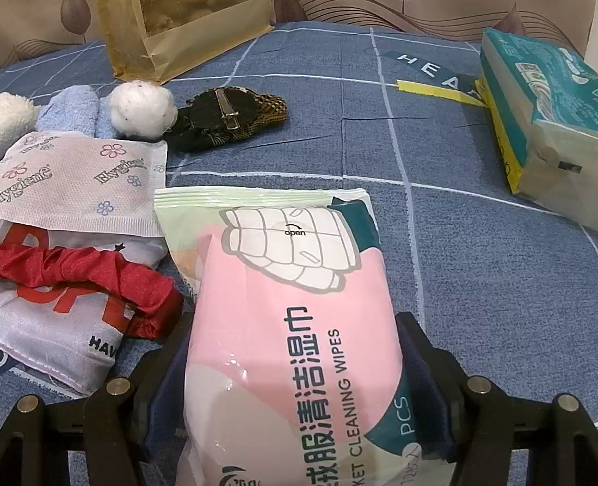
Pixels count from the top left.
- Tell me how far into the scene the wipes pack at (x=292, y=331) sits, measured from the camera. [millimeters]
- 86 mm
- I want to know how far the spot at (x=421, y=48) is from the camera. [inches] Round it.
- 12 in
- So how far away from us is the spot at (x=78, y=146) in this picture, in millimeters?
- 139 mm
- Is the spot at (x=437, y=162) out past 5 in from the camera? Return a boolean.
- true
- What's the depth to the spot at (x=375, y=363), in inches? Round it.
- 3 in
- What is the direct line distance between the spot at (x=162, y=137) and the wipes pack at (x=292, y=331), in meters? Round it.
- 0.15 m
